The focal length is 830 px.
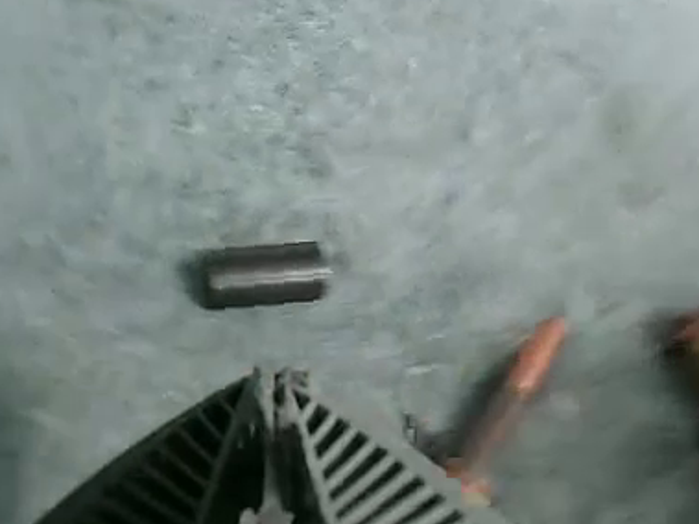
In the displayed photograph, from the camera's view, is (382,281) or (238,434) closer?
(238,434)

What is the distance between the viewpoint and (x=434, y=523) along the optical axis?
9.6 cm

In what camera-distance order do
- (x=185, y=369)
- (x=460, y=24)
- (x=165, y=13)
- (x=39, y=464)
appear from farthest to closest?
(x=460, y=24) > (x=165, y=13) > (x=185, y=369) > (x=39, y=464)

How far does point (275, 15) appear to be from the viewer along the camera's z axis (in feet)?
1.011

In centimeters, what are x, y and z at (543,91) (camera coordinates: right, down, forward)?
(7.3, -6.4, 31.7)

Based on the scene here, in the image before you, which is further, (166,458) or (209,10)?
(209,10)

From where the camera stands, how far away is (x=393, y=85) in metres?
0.302

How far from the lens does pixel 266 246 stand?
0.240 meters

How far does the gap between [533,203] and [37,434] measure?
17.3cm

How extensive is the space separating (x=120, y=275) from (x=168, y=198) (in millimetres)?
31

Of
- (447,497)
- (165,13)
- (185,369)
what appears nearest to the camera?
(447,497)

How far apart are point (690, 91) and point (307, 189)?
0.168 meters

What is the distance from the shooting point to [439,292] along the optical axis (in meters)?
0.256

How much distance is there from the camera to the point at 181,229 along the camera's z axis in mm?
249

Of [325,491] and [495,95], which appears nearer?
[325,491]

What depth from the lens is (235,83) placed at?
0.936 feet

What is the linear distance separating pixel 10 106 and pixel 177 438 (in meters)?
0.184

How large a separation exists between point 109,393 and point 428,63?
0.171 m

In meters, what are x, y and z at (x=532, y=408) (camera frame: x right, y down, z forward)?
(0.052, 0.042, 0.240)

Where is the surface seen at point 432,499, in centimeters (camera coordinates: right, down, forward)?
(1.0, 2.8, 10.0)

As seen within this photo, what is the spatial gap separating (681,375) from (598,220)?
0.059 meters

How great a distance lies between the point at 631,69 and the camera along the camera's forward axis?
0.335m

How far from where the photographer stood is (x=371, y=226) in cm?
26.5
